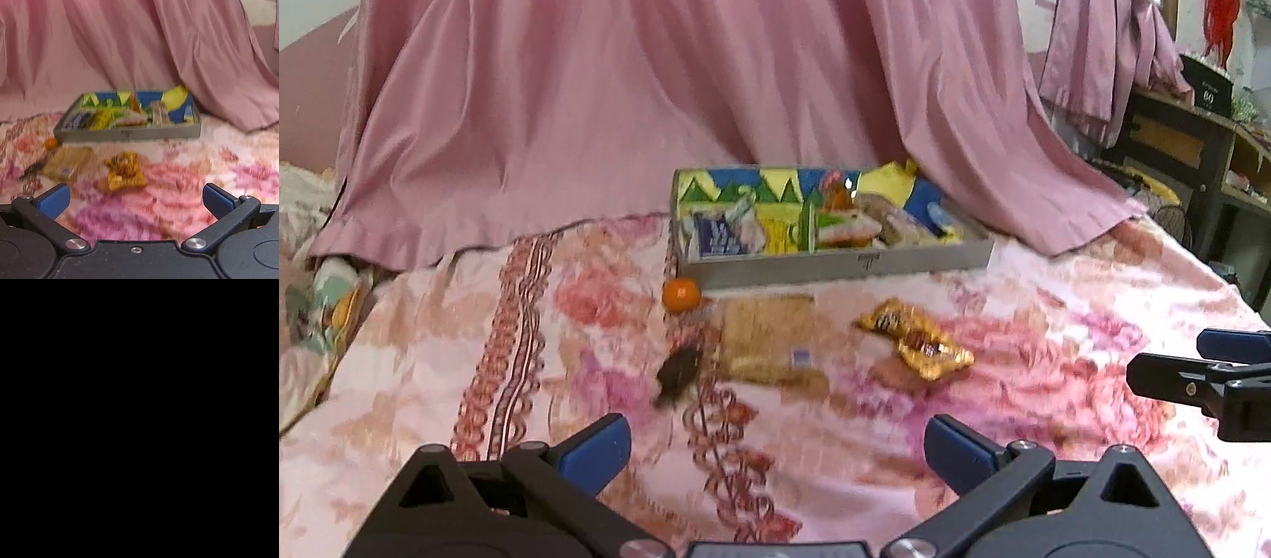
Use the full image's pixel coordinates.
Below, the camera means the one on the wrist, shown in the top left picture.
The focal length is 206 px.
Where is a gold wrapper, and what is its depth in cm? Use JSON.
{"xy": [124, 171], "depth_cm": 35.9}
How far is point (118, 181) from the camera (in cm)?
33.7
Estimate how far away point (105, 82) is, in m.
0.712
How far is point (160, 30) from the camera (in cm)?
62.0
